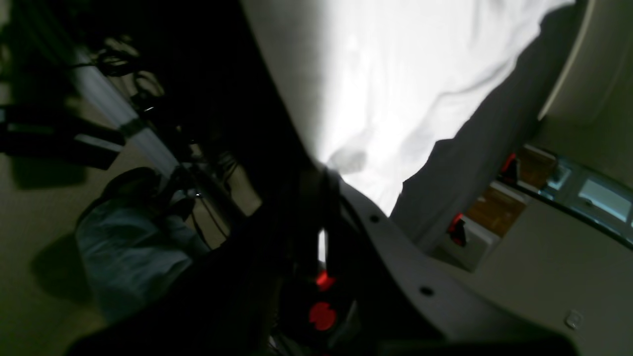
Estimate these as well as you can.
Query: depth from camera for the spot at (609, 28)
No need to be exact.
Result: ~22 inches
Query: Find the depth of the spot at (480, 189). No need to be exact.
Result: ~27 inches
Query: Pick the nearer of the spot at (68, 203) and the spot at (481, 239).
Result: the spot at (68, 203)
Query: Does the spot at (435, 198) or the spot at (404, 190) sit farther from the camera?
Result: the spot at (435, 198)
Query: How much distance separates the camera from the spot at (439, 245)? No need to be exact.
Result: ~89 inches
